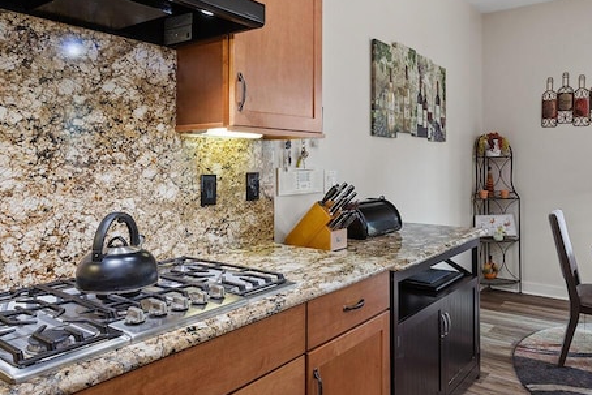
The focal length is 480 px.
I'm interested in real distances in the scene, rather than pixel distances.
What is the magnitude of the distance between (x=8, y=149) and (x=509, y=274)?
14.9 ft

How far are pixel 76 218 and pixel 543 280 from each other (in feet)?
14.2

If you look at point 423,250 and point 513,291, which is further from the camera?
point 513,291

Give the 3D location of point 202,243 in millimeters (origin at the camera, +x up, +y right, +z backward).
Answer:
(-185, -382, -1973)

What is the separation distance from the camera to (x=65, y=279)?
1529 mm

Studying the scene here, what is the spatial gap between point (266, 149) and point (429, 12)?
91.2 inches

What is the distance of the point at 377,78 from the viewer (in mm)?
3044

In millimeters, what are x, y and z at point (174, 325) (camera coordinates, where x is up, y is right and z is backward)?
(-291, -279, -1110)

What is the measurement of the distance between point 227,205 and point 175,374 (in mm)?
1067

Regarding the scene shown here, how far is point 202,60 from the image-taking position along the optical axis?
1754mm

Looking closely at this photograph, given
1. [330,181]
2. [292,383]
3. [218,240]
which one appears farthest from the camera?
[330,181]

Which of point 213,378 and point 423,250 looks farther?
point 423,250

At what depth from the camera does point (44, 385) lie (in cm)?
85

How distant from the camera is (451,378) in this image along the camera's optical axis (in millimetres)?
2470

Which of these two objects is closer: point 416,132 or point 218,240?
point 218,240

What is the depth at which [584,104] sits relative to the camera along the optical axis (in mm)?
4213

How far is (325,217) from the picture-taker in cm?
214

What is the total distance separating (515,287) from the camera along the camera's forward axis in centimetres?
467

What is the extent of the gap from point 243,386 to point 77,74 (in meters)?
1.10

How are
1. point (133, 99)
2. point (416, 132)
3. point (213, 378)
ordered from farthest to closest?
point (416, 132) → point (133, 99) → point (213, 378)

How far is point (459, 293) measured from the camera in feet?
8.23

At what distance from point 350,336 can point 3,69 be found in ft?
4.49

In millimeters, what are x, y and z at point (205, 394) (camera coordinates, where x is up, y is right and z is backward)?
(-461, -212, -1145)
